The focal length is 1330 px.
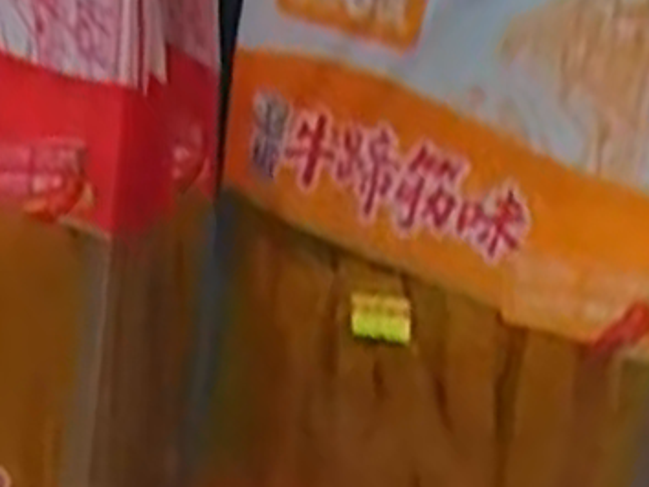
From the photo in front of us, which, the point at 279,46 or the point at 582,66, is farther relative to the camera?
the point at 279,46

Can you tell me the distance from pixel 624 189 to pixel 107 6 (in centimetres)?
15.1

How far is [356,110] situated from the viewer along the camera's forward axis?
0.413m

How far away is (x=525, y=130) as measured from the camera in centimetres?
38.0

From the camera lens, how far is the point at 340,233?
16.64 inches

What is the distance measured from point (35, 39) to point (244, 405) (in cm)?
14.7

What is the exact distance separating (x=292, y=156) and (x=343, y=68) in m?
0.034

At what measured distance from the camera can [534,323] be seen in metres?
0.387

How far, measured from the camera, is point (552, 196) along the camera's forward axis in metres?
0.380

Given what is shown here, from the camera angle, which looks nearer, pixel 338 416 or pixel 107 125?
pixel 107 125

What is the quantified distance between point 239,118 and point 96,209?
6.7cm

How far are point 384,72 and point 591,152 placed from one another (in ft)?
0.225

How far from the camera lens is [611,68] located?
0.363 m

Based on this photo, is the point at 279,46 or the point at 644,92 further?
the point at 279,46

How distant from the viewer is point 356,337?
0.422m

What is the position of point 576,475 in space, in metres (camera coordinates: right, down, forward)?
(0.073, 0.068, 0.395)

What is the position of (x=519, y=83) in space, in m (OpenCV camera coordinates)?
(0.053, -0.044, 0.377)

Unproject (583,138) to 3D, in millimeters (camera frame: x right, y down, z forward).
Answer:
(69, -28, 371)

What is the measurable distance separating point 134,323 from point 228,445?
67mm

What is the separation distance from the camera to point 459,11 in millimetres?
386

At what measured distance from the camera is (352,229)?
419 millimetres
